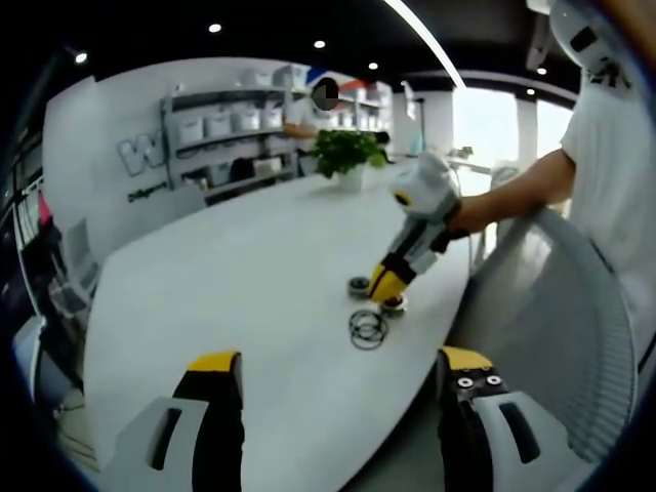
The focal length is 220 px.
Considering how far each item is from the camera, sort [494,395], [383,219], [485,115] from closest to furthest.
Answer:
[494,395]
[383,219]
[485,115]

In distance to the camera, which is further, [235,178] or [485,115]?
[485,115]

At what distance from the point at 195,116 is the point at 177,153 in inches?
21.75

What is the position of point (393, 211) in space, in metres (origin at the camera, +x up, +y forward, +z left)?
(0.131, 0.697, -0.193)

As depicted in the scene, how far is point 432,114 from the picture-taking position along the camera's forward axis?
13.570ft

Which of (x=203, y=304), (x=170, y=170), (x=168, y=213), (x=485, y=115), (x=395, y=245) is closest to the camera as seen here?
(x=395, y=245)

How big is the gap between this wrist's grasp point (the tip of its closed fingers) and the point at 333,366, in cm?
14.3

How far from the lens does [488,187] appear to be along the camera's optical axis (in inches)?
40.84

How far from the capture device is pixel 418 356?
0.233 metres

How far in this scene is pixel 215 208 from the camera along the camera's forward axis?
983mm

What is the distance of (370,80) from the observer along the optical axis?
3.640 metres

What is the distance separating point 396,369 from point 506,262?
0.814 feet

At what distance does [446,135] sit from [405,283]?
5.393 meters

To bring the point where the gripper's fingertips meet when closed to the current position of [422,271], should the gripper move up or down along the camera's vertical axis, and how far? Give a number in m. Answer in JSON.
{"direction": "up", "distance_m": 0.035}

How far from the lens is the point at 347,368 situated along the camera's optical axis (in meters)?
0.229

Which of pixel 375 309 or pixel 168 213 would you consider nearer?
pixel 375 309

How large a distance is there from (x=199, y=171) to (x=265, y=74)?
1.416 m

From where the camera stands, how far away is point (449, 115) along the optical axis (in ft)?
12.661

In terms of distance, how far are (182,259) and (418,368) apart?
61.2 centimetres

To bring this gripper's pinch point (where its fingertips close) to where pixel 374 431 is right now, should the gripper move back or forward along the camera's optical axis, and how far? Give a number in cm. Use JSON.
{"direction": "forward", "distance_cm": 4.2}

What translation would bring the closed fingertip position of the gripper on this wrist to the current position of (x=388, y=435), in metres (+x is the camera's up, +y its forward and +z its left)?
(-0.123, 0.038, -0.050)

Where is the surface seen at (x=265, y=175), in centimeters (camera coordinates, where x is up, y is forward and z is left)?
(87.6, 234.0, 80.0)

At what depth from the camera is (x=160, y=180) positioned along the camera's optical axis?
1.770 meters

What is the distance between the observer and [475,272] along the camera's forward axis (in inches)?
14.35

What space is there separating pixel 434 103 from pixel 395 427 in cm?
584.3

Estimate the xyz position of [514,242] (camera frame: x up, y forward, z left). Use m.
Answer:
(0.014, 0.269, -0.294)

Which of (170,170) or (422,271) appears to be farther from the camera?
(170,170)
